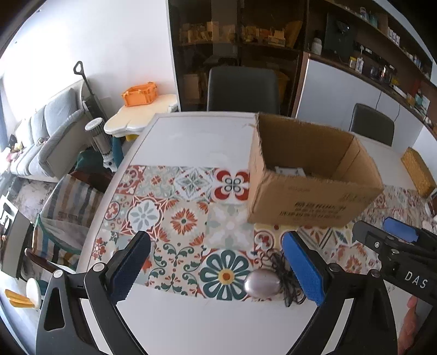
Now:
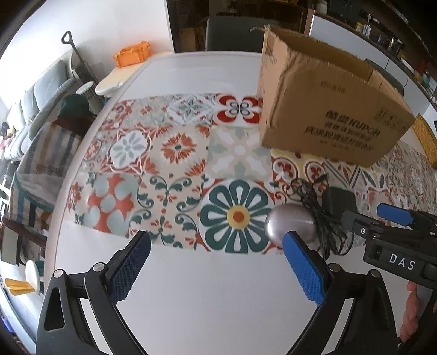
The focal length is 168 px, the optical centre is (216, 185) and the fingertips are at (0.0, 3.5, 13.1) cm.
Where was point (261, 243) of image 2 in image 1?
[241, 294]
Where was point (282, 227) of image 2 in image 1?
[256, 284]
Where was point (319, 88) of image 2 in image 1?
[288, 191]
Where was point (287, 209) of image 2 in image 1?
[260, 272]
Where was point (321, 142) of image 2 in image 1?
[295, 219]
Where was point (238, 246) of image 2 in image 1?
[225, 295]
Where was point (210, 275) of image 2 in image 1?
[206, 313]
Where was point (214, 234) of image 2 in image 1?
[209, 287]
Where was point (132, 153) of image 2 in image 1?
[147, 221]
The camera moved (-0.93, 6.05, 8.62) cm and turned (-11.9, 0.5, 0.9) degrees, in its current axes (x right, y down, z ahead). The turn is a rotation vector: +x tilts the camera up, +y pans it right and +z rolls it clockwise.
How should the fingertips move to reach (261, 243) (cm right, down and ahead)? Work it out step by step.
Match in image 1: (241, 294)
Lens distortion: too large to triangulate
Depth ≈ 17.9 cm
Right of the camera ≈ 5.1 cm
Down from the camera ≈ 6.5 cm
Offset = (right, down, depth) - fingertips = (5.1, 6.5, 17.9) - (0.0, 3.5, 13.1) = (5.1, 3.0, 4.8) cm
Between the fingers? no
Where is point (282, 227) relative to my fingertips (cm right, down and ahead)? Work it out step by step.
Match in image 1: (256, 284)
Lens distortion: too large to triangulate
Depth ≈ 15.9 cm
Right of the camera ≈ 6.7 cm
Down from the camera ≈ 4.2 cm
Offset = (right, down, depth) - fingertips = (6.7, 4.2, 15.9) - (0.0, 3.5, 13.1) = (6.7, 0.7, 2.8) cm
Between the fingers? no
